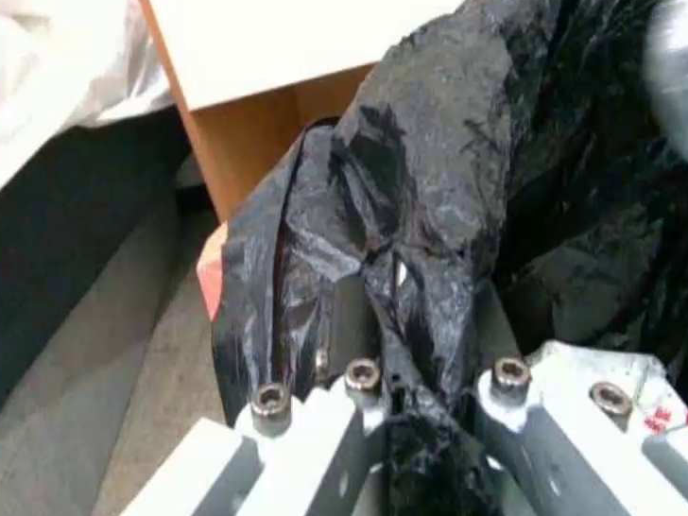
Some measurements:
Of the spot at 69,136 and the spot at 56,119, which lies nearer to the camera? the spot at 56,119
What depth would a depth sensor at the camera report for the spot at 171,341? around 29.9 in
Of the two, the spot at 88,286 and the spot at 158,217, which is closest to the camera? the spot at 88,286
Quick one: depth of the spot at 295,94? around 33.7 in
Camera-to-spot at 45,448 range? around 19.8 in
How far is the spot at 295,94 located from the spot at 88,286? around 17.9 in
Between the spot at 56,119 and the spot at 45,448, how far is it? around 10.6 in
